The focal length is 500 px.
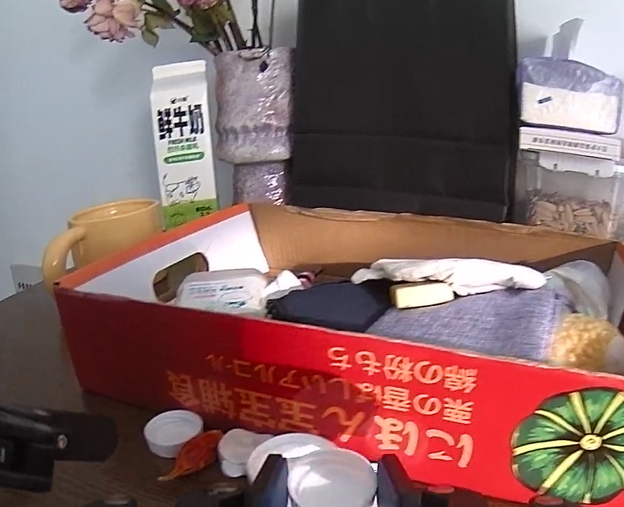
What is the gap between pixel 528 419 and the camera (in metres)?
0.17

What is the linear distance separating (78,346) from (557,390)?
0.26 meters

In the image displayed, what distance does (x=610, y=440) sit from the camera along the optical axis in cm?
15.3

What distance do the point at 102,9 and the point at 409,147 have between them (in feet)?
1.34

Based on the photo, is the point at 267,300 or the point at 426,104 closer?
the point at 267,300

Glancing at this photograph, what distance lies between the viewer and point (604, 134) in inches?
16.23

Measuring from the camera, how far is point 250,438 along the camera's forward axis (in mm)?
221

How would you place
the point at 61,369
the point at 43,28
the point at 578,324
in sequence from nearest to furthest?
the point at 578,324, the point at 61,369, the point at 43,28

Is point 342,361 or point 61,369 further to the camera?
point 61,369

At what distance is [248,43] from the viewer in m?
0.61

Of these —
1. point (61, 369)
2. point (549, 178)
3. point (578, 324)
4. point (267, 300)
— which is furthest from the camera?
point (549, 178)

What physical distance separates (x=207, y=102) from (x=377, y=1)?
0.785ft

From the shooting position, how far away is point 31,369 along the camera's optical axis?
318 mm

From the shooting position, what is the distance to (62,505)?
0.19m

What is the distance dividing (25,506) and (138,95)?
2.578 ft

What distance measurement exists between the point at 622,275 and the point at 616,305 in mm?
21

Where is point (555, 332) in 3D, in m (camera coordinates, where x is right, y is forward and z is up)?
(0.111, 0.206, -0.032)

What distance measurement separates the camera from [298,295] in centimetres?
28.7

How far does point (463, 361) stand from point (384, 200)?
40.2 cm

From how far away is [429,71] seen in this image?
0.50m

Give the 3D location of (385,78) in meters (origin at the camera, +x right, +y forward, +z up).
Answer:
(0.078, 0.528, 0.197)

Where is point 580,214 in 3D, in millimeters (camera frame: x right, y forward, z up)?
(267, 451, 50)
